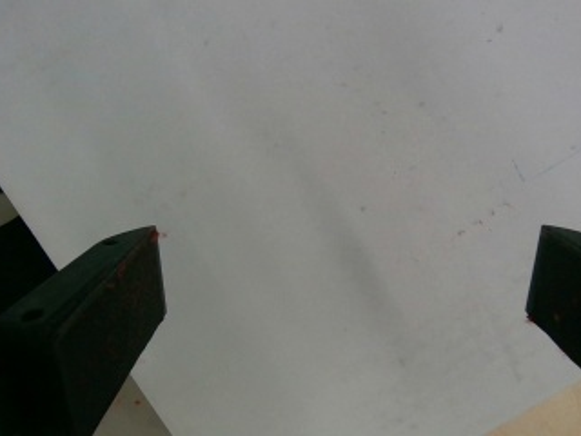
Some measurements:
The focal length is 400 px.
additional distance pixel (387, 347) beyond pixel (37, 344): 15.7cm
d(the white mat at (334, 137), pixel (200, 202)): 7.9cm
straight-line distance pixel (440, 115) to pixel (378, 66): 4.0cm
